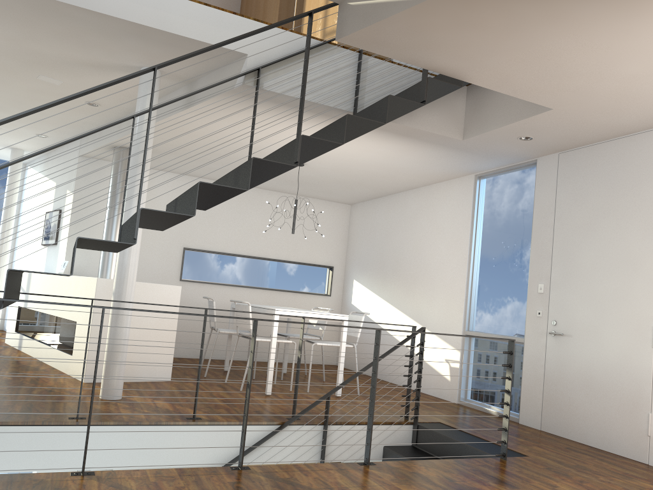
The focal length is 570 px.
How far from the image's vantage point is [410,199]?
6451 mm

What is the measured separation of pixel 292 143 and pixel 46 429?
2108 mm

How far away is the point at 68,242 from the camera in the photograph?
20.7ft

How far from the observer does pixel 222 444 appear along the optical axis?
3.61 meters

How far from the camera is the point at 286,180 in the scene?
661 centimetres

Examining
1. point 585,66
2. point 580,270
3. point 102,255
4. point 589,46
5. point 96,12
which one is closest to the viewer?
point 589,46

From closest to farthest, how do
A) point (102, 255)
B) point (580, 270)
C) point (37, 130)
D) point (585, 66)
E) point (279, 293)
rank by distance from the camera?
point (585, 66)
point (580, 270)
point (102, 255)
point (37, 130)
point (279, 293)

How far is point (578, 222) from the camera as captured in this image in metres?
4.28

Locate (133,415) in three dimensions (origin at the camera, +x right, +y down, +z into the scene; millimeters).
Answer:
(-1210, 977, 3547)

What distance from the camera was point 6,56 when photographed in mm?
4192

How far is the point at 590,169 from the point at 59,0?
12.3ft

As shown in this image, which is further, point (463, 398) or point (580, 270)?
point (463, 398)

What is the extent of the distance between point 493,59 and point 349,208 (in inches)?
190

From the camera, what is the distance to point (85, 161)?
21.0 feet

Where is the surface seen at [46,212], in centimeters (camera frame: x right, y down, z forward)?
(-352, -60, 709)

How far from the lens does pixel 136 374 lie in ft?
15.8

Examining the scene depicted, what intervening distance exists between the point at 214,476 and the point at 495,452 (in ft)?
6.11

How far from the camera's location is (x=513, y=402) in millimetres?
4792

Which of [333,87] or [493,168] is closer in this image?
[333,87]

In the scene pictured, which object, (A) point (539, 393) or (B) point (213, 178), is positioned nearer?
(A) point (539, 393)

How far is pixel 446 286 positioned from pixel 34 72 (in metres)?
4.10

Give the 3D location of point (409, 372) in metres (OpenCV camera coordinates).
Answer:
(0.64, 0.86, 4.32)

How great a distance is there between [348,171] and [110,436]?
3.56 meters
